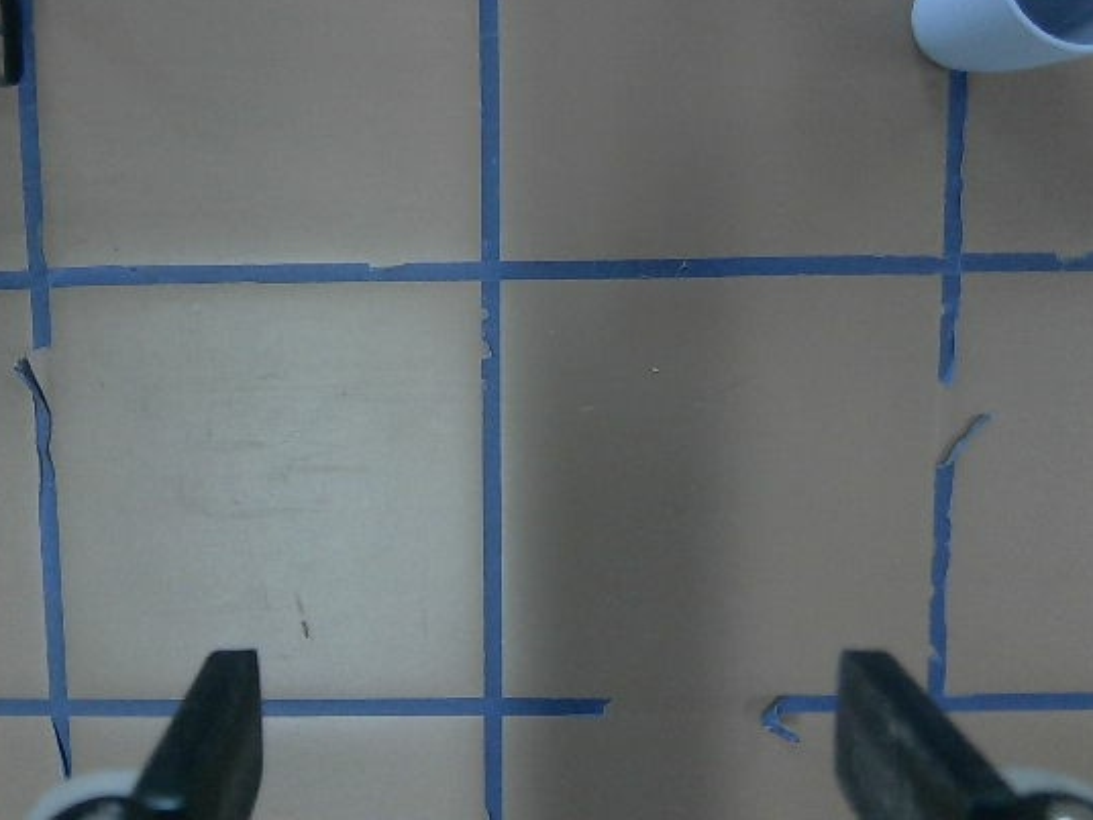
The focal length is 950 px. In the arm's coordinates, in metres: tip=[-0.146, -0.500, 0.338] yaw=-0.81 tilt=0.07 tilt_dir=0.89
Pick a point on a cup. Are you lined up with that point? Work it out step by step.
Cup: pixel (981, 19)
Spot straight below the gripper: (503, 415)
Offset right in the image ≈ 0.209 m
Offset up in the image ≈ 0.181 m
Image right, in the arm's axes = (cos(yaw), sin(yaw)) = (cos(-0.81), sin(-0.81)) = (0.689, -0.724)
Image up, in the arm's axes = (-sin(yaw), cos(yaw)) = (0.724, 0.689)
Move = offset right · image right + offset up · image up = 0.209 · (0.689, -0.724) + 0.181 · (0.724, 0.689) = (0.275, -0.027) m
Target = tip + move = (-0.146, -0.500) + (0.275, -0.027) = (0.129, -0.527) m
Length of the move = √(0.275² + (-0.027)²) = 0.276 m
Lined up (within 0.02 m)? 0.276 ≥ 0.02, so no
